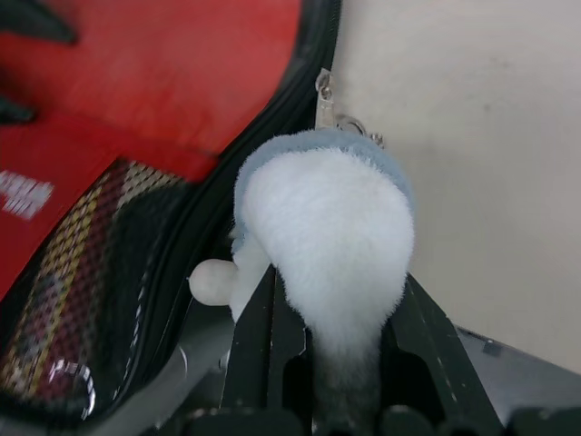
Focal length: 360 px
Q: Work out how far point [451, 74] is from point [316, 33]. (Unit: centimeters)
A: Somewhere around 6.1 cm.
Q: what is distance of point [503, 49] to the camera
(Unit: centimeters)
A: Maybe 14.9 cm.
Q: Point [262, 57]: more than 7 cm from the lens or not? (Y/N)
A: Y
